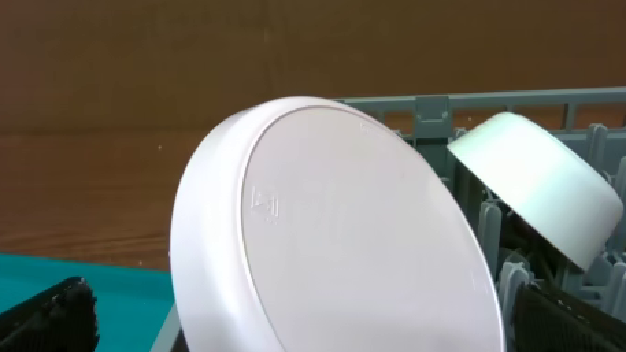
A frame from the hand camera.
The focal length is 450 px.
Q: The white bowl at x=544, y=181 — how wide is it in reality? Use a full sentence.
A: Width-wise, the white bowl at x=544, y=181 comes in at 5 cm.
